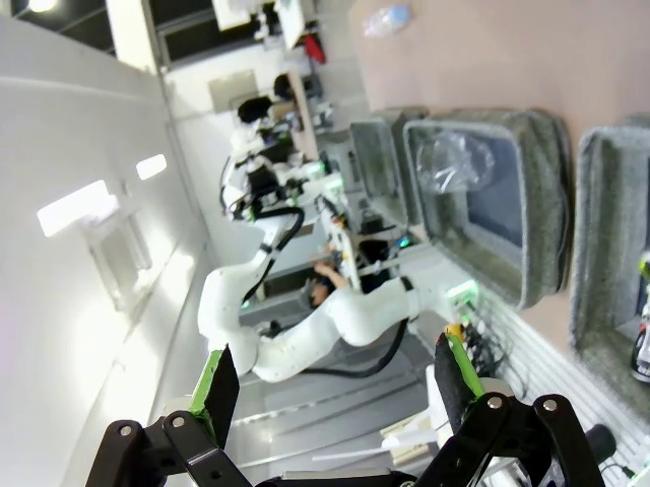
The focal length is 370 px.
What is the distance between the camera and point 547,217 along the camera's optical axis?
13.97 inches

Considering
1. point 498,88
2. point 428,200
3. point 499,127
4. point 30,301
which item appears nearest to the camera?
point 499,127

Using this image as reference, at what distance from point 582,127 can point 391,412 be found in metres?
3.957

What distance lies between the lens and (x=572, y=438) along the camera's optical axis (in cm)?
7.4

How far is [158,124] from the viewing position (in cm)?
495.7

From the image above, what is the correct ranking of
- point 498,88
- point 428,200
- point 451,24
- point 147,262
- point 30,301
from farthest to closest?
point 147,262 → point 30,301 → point 428,200 → point 451,24 → point 498,88

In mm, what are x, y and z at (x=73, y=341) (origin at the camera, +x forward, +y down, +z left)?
(1898, 550, 1543)

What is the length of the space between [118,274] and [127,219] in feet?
2.161

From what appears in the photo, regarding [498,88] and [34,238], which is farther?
[34,238]

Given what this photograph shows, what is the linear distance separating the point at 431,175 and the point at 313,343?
572 mm

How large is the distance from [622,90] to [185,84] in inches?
250.81

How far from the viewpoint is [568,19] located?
25.3 centimetres

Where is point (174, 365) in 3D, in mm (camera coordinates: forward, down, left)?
(3361, 1115, 1464)

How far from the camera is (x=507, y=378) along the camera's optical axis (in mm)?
891

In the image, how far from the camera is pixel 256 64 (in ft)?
18.084

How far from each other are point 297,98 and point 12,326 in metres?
2.140

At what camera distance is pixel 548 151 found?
0.329m

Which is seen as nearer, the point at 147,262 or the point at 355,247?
the point at 355,247

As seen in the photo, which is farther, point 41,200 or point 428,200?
point 41,200

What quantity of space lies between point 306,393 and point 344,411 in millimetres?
534

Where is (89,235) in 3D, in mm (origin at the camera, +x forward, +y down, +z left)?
(2456, -130, 1777)

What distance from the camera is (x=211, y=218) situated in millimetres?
6290

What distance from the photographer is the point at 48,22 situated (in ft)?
11.542
